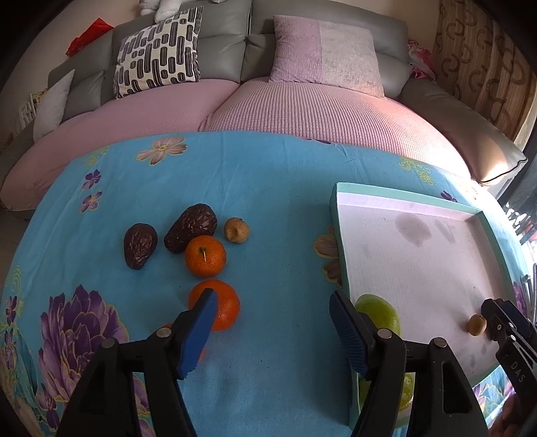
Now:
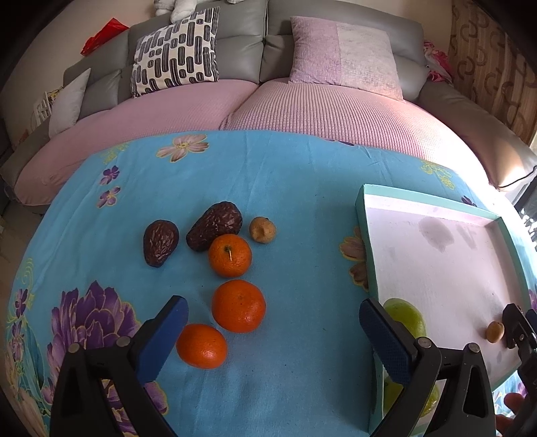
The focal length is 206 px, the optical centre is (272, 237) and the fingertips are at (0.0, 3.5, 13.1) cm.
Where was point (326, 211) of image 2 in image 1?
[299, 210]
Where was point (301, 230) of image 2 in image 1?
[274, 229]
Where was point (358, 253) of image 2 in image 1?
[332, 251]
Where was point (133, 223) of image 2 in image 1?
[114, 227]
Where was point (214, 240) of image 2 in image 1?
[190, 242]
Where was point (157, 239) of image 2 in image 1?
[137, 242]
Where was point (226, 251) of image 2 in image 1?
[200, 253]
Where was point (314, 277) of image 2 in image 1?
[287, 275]
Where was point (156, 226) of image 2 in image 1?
[135, 230]
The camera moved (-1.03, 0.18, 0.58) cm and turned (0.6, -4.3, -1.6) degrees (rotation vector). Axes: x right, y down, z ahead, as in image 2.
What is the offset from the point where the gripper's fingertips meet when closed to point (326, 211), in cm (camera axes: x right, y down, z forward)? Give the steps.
Match in image 1: (299, 210)
Lens distortion: too large to triangulate
Depth by eye: about 21.2 cm
Right of the camera = (x - centre x) * depth / focal length = (326 - 272) * 21.2 / 206 = 5.6 cm
Down from the camera = (y - centre y) * depth / focal length = (211 - 237) * 21.2 / 206 = -2.7 cm
From the fingertips = (right, down, depth) - fingertips = (5.6, -2.7, 21.2) - (0.0, 3.5, 13.1) = (5.6, -6.2, 8.1) cm
Between the fingers? no
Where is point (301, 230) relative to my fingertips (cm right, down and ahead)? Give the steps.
Match in image 1: (274, 229)
Lens distortion: small
With the camera's turn undone = (274, 229) rotated by (-0.6, 4.3, 1.6) degrees = (290, 231)
Parallax in x = 290 - 301 = -11 px
Pixels from centre = 290 - 272 = 18 px
Depth = (focal length * move right - pixels from centre * move ahead) / parallax = (206 * (-1.03) - 18 * 0.58) / (-11) = (-212.18 - 10.44) / (-11) = -222.62 / (-11) = 20.2 cm
Right of the camera = (x - centre x) * depth / focal length = (301 - 272) * 20.2 / 206 = 2.8 cm
Down from the camera = (y - centre y) * depth / focal length = (230 - 237) * 20.2 / 206 = -0.7 cm
From the fingertips = (right, down, depth) - fingertips = (2.8, -0.7, 20.2) - (0.0, 3.5, 13.1) = (2.8, -4.2, 7.1) cm
Between the fingers? no
